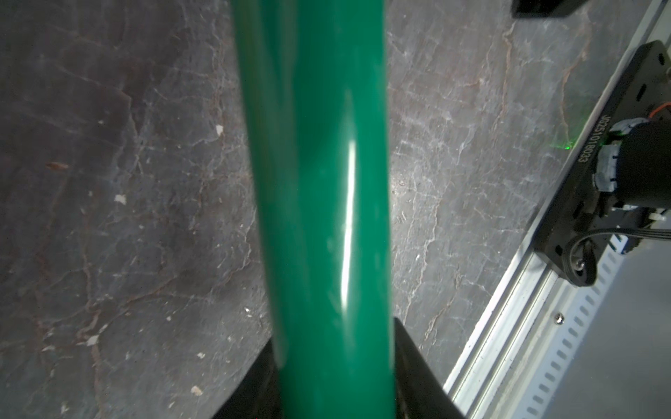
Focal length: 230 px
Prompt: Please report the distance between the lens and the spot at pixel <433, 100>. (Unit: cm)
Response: 15.1cm

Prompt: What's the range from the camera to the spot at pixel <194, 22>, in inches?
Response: 4.3in

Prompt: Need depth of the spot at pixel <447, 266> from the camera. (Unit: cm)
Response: 16.8cm

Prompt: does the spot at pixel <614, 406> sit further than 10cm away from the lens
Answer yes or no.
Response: Yes

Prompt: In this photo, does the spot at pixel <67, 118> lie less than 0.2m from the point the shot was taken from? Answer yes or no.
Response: Yes

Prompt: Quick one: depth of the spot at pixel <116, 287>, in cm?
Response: 11.1cm

